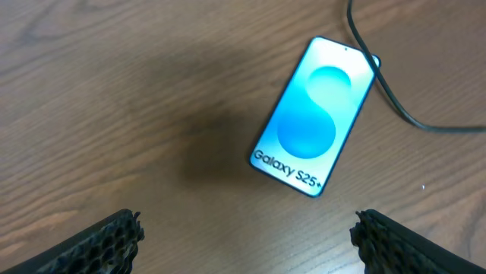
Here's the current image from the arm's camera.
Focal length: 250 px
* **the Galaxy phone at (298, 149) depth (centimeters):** 23
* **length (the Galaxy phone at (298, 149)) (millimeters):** 153
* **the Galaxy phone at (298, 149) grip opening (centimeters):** 7
